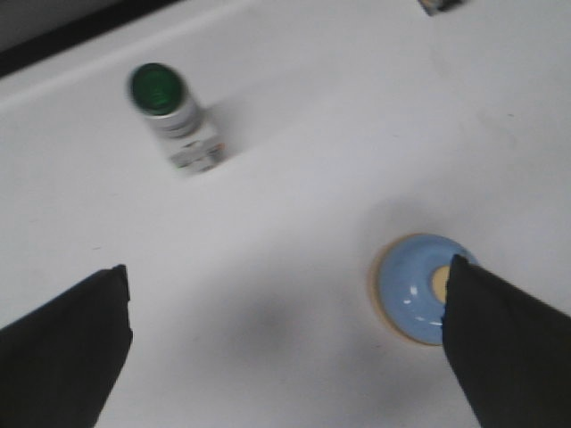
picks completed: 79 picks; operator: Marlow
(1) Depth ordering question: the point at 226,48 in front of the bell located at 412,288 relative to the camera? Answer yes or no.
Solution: no
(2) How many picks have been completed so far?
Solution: 79 picks
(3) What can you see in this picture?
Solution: There is a round blue object with a yellowish knob, a small silvery object with a green top, part of another small object at the top edge, and two dark gripper fingers.
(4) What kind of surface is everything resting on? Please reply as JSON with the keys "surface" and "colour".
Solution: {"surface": "smooth flat surface", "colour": "white or pale grey"}
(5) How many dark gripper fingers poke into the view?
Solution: Two dark gripper fingers are in view.
